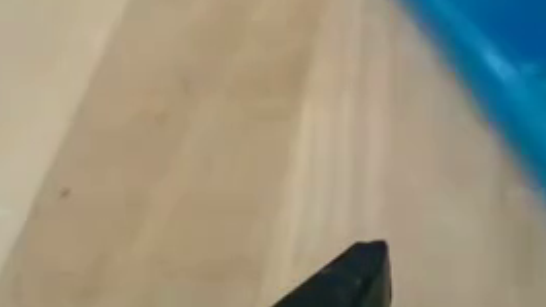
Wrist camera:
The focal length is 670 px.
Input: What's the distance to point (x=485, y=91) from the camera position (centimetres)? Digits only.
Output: 14.6
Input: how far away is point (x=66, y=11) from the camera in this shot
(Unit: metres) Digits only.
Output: 0.175
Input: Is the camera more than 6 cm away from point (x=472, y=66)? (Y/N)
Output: Y
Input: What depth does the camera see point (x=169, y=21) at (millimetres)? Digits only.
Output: 171
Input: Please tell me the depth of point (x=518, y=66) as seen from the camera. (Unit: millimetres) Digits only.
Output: 145
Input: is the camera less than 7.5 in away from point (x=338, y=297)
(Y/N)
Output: Y
